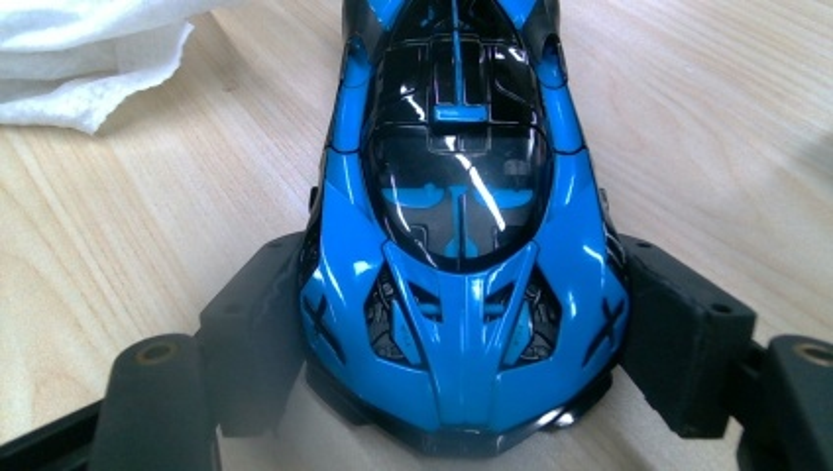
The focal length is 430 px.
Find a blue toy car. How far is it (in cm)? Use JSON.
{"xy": [464, 299], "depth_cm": 8.4}
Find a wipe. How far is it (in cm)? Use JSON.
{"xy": [55, 44], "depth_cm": 12.7}
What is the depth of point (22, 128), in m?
0.140
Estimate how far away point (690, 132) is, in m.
0.136
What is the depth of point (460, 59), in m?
0.089
